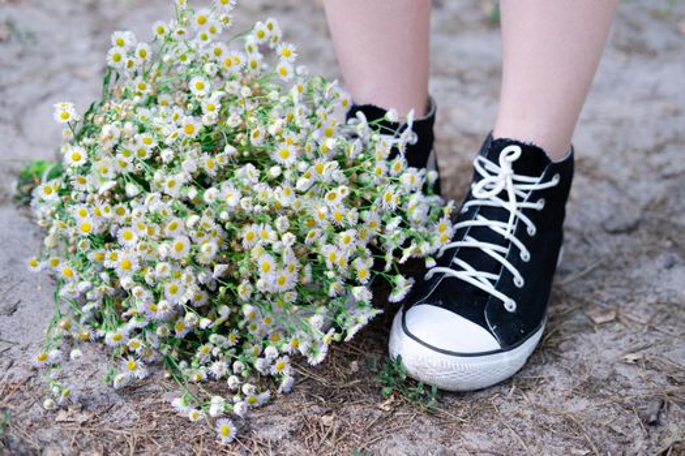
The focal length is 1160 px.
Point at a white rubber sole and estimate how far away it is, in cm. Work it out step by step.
Location: (457, 364)
Opposite edges: (390, 355), (522, 366)
Size in pixels = √((522 - 390)² + (366 - 355)²) = 132 px
Actual size ≈ 8.7 cm
Depth = focal length × actual size / size in pixels = 1160 × 8.7 / 132 = 76.5 cm
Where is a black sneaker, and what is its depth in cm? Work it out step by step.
Location: (489, 272)
Opposite edges: (440, 387), (542, 150)
Size in pixels = √((542 - 440)² + (387 - 150)²) = 258 px
Actual size ≈ 17.7 cm
Depth = focal length × actual size / size in pixels = 1160 × 17.7 / 258 = 79.6 cm
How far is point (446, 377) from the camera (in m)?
0.759
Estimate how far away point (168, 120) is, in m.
0.745
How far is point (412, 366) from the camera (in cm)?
76.3
